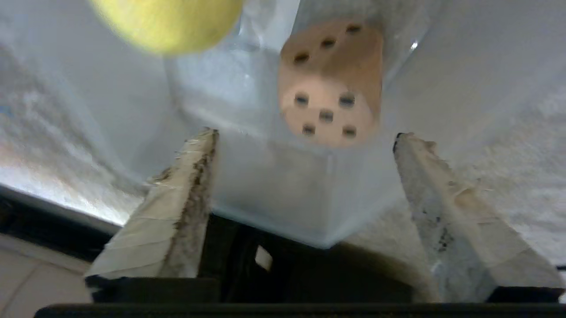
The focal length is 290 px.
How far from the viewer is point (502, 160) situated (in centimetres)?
22.0

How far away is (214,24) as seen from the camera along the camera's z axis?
0.130 meters

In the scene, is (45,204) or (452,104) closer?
(452,104)

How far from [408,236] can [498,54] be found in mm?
275

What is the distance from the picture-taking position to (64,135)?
43.3 cm

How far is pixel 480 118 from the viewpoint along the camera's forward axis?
195 millimetres

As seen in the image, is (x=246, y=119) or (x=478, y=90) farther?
(x=246, y=119)

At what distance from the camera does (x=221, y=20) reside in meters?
0.132

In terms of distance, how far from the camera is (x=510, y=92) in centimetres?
17.4

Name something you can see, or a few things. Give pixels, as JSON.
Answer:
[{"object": "tan die", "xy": [329, 83]}]

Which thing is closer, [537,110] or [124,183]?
[537,110]

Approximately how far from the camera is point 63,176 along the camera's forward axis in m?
0.599

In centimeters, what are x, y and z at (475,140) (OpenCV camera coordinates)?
(14.4, -1.6, 21.2)

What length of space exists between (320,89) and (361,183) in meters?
0.184

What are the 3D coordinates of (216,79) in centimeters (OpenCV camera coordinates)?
(-5.6, -6.9, 23.6)

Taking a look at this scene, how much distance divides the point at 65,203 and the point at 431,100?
39.02 inches

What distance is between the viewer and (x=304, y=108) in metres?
0.149

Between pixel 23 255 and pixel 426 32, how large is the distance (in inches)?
50.01
